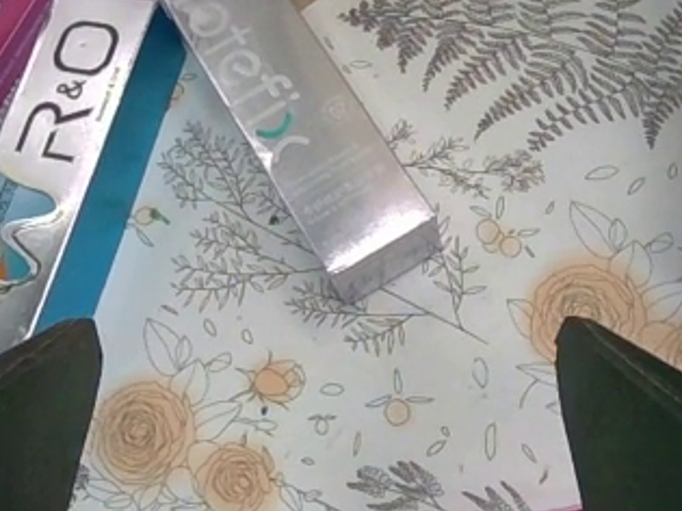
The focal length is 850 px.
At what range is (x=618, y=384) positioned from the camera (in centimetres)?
11.8

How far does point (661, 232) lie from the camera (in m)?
0.318

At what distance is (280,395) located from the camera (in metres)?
0.322

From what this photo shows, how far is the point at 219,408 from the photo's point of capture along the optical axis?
0.324 metres

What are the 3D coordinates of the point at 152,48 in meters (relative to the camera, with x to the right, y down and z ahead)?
(-0.077, -0.084, 0.342)

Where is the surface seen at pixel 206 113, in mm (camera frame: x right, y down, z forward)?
(-58, -61, 363)

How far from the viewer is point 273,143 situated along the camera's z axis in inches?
12.25

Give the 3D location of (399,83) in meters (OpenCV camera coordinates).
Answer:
(0.024, -0.072, 0.353)

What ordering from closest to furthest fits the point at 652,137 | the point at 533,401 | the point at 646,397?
the point at 646,397, the point at 533,401, the point at 652,137

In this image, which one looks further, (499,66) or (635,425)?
(499,66)

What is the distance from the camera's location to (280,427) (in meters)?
0.318

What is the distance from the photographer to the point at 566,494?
0.296 metres

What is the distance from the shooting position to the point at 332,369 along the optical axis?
32.1cm

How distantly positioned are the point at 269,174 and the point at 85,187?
0.071 metres

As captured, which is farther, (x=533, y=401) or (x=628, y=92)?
(x=628, y=92)

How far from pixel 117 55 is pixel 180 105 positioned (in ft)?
0.137

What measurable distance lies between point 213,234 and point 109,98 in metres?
0.067

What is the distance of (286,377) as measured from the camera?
323mm

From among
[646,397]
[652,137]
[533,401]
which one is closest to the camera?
[646,397]

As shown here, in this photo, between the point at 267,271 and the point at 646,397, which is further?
the point at 267,271

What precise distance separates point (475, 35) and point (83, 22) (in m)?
0.161

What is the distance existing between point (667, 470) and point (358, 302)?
22.9 cm

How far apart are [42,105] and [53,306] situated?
81 millimetres
